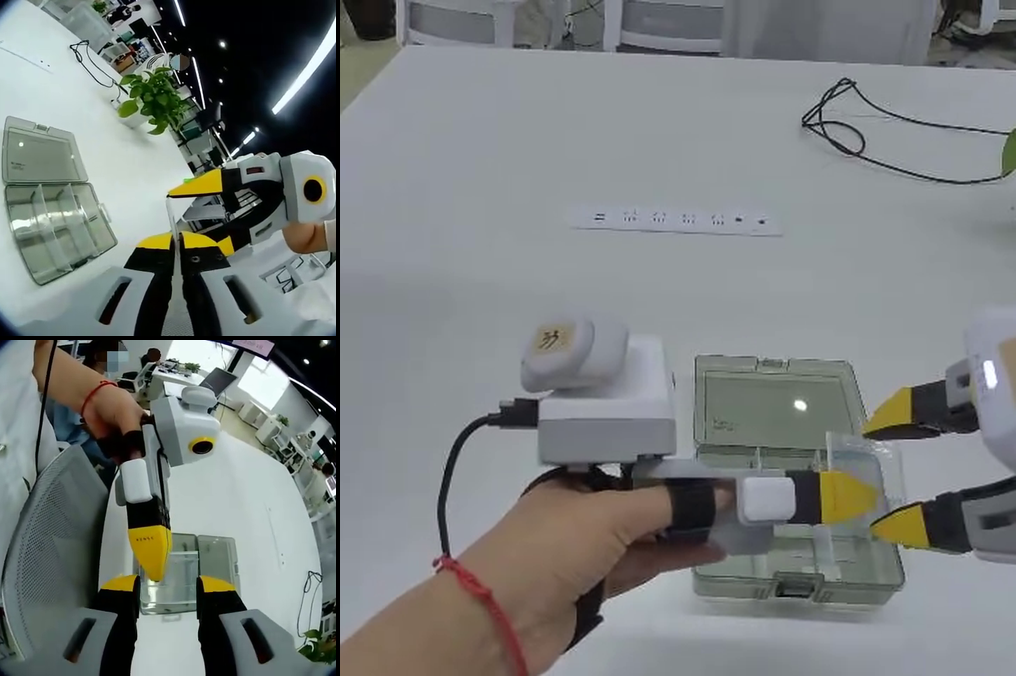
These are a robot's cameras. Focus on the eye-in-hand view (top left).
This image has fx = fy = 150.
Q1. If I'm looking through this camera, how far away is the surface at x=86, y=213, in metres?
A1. 0.226 m.

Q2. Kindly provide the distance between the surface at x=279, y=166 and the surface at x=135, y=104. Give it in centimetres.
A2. Straight line: 55.7 cm.

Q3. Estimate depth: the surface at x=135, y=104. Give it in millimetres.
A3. The surface at x=135, y=104 sits about 553 mm away.

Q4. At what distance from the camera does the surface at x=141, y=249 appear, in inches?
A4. Looks like 3.1 in.

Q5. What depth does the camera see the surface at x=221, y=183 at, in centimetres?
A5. Looks like 12.0 cm.

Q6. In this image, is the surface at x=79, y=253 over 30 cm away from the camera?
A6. Nope.

